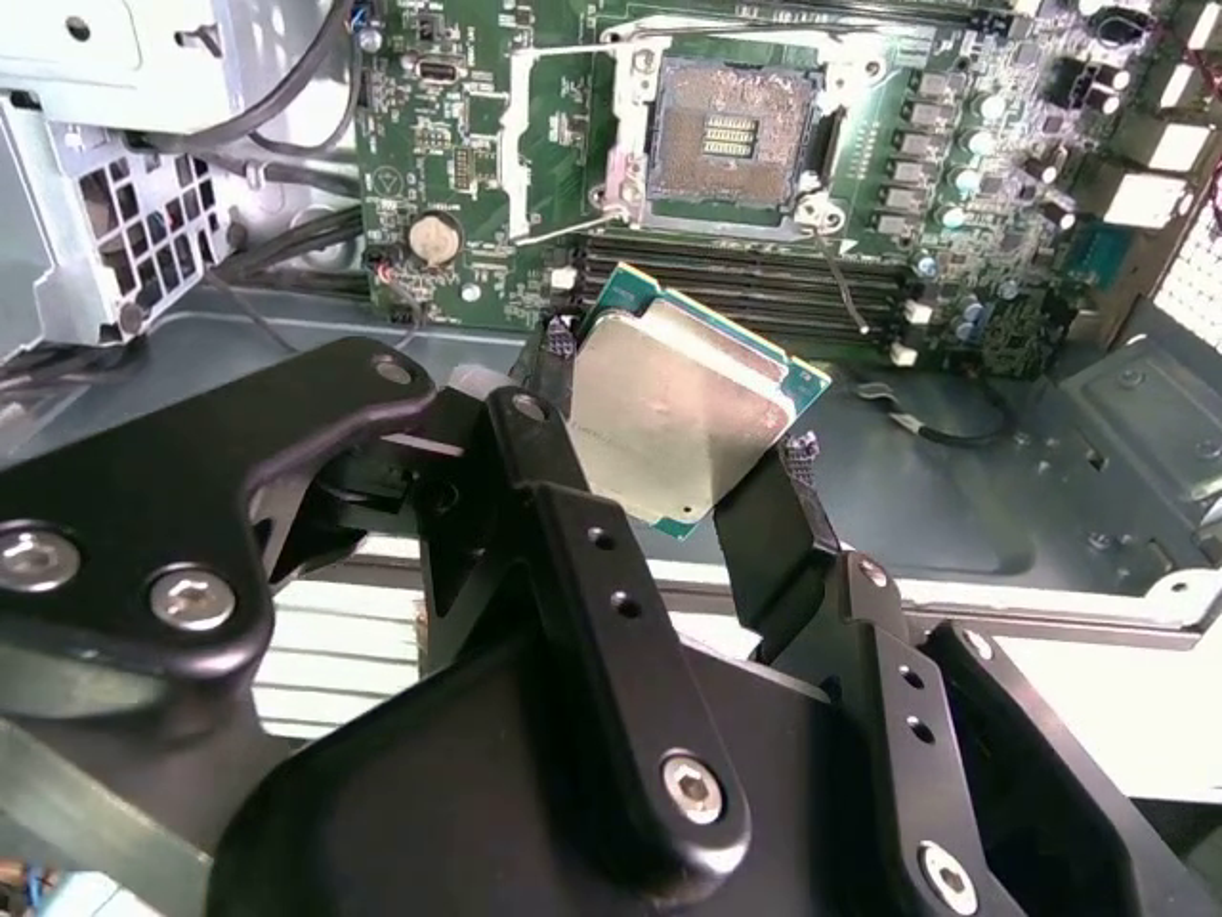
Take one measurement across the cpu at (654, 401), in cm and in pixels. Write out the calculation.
Physical size ≈ 4.4 cm
Edges: (574, 356), (757, 460)
Apparent size = √((757 - 574)² + (460 - 356)²) = 210 px
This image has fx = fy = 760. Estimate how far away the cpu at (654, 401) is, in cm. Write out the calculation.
Depth = focal length × physical size / apparent size = 760 × 4.4 / 210 = 15.9 cm
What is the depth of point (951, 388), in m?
0.333
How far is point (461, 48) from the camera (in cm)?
27.2
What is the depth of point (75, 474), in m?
0.068
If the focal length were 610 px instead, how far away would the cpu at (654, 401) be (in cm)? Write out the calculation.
Depth = focal length × physical size / apparent size = 610 × 4.4 / 210 = 12.8 cm
